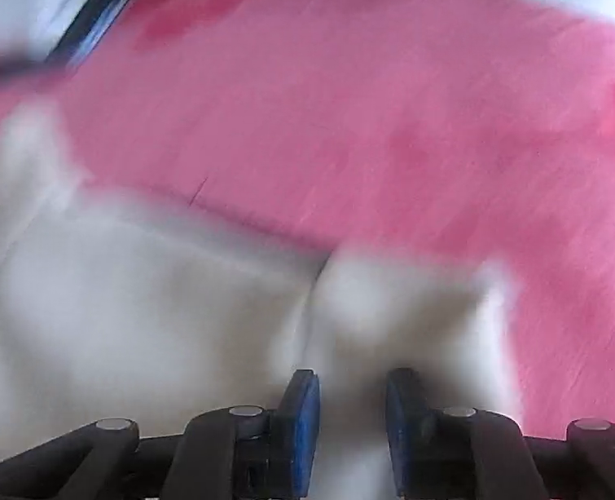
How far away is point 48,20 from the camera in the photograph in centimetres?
38.3

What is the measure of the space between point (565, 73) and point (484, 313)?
0.456 ft

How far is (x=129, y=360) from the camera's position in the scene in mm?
186

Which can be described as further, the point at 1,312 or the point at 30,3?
the point at 30,3

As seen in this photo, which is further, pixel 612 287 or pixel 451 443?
pixel 612 287

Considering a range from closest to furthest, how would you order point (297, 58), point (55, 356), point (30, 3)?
point (55, 356), point (297, 58), point (30, 3)

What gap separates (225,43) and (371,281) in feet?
0.722

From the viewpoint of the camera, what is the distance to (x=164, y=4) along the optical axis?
0.402 meters

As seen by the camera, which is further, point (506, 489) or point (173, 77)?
point (173, 77)

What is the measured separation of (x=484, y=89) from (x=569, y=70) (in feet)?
0.130

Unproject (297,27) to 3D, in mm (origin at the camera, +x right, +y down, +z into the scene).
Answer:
(-7, -122, 320)

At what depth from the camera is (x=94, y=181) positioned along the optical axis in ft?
0.930

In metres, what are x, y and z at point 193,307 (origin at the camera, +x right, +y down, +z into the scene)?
(-0.036, 0.018, 0.189)

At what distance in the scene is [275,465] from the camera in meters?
0.092

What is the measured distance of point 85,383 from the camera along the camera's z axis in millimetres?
185

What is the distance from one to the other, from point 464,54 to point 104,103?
0.667ft

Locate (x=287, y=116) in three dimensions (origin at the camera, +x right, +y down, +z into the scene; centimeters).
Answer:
(-0.9, -5.9, 26.6)

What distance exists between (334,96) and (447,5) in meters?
0.089

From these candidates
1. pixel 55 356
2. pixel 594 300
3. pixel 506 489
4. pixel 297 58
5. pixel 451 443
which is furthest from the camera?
pixel 297 58

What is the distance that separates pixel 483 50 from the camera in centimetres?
26.0

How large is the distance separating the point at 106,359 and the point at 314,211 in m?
0.091

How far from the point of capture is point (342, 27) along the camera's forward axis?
307 mm

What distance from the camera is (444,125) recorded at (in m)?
0.233
